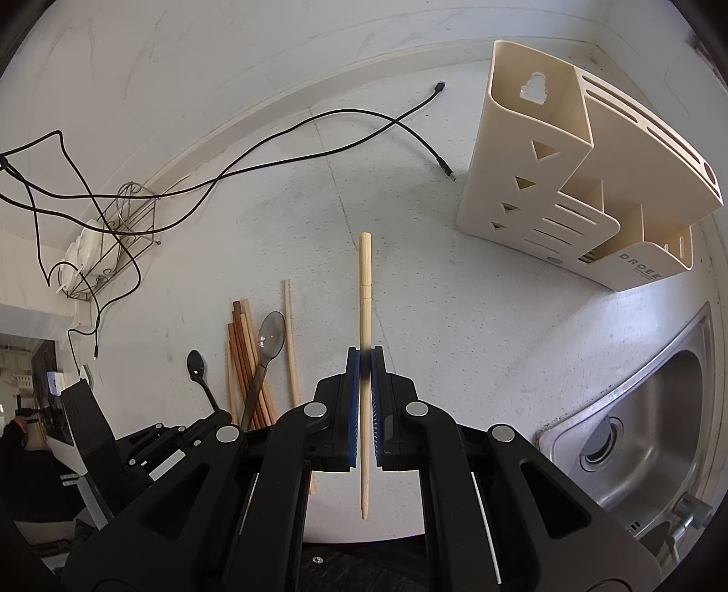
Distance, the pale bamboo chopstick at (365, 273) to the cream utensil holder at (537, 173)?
117 mm

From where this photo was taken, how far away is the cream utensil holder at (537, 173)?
129 mm

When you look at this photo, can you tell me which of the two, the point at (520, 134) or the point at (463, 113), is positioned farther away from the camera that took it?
The point at (463, 113)

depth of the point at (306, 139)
322 mm

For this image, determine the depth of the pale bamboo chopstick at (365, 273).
120 mm

